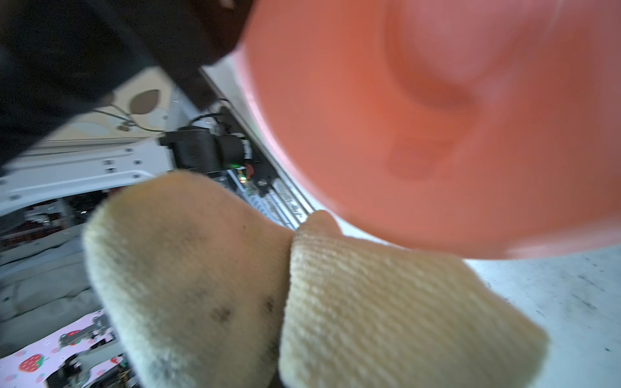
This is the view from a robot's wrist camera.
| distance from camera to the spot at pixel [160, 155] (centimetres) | 34.5 |
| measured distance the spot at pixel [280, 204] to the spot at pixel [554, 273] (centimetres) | 35.9 |
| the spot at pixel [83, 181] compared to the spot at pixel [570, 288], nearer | spot at pixel [570, 288] |
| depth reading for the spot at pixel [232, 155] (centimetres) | 40.1 |
